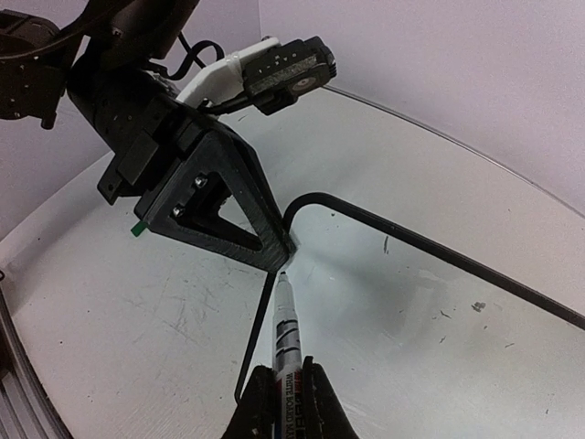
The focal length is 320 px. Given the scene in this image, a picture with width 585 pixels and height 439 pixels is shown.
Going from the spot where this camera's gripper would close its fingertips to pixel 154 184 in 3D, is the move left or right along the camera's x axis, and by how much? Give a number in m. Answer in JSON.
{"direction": "left", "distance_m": 0.072}

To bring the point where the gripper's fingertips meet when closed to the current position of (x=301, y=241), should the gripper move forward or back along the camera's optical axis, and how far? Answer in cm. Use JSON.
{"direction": "forward", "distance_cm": 8.3}

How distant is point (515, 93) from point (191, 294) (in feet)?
1.879

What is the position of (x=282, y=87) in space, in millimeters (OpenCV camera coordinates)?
(-2, -73, 164)

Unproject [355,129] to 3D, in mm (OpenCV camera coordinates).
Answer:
(123, -160, 535)

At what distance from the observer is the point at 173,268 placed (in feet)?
1.200

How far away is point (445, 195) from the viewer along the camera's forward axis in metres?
0.432

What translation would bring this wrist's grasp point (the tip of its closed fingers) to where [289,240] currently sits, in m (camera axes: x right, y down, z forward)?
(0.000, -0.040, 0.084)

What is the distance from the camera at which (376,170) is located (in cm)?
46.7

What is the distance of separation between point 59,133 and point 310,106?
47.0 cm

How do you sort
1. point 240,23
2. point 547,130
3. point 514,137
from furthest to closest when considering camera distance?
point 240,23
point 514,137
point 547,130

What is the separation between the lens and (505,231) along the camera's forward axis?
1.266 ft

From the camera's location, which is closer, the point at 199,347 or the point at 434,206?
the point at 199,347

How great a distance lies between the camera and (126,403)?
0.261 m

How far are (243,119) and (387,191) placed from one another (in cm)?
29.7

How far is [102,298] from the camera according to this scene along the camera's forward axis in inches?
13.34

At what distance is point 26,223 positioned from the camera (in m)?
0.420

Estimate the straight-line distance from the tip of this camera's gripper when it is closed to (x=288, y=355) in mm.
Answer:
8

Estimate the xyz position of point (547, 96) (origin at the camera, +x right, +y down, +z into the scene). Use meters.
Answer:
(0.419, -0.198, 0.357)

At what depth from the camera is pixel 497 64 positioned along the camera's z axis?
39.1 centimetres

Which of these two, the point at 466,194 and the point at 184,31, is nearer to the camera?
the point at 466,194

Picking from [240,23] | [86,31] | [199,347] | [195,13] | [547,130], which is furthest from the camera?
[240,23]

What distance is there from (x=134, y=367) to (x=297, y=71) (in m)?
0.319

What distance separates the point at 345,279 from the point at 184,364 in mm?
218

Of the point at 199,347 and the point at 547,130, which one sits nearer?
the point at 199,347

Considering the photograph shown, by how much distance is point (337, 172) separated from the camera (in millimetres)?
465

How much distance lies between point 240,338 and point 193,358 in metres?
0.055
